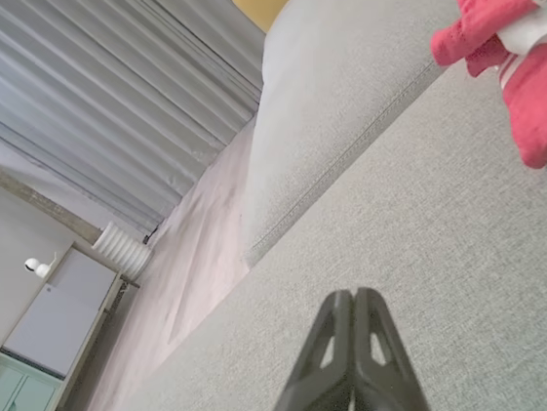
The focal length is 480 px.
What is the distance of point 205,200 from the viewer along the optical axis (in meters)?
3.207

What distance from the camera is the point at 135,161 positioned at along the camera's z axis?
405.1 centimetres

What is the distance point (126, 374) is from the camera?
85.11 inches

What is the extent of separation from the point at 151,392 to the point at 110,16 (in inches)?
140.34

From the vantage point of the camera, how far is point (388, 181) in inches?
12.98

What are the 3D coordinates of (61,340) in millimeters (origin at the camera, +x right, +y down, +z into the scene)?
(-1067, 690, 2550)

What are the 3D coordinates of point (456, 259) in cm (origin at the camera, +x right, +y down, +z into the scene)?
(8.6, 2.5, 21.6)

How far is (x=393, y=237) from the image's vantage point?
271mm

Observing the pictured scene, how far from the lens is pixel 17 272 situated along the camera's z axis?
3.076 metres

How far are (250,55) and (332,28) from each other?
2778mm

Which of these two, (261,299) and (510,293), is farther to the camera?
(261,299)

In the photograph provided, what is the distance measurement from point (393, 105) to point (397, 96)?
0.039ft

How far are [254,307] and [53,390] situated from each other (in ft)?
7.602

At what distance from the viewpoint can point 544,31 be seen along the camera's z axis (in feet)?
0.628

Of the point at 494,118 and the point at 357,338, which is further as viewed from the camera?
the point at 494,118

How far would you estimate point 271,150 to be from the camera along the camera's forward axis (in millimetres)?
782

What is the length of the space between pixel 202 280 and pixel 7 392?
0.992m

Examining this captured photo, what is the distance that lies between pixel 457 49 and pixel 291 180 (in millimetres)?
446

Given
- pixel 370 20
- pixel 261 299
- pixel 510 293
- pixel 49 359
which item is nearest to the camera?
pixel 510 293

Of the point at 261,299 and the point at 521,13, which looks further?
the point at 261,299

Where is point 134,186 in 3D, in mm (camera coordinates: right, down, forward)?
(-1110, -135, 4150)

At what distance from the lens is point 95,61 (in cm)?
373.1

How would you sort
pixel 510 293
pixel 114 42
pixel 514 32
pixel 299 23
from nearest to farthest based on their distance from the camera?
1. pixel 510 293
2. pixel 514 32
3. pixel 299 23
4. pixel 114 42
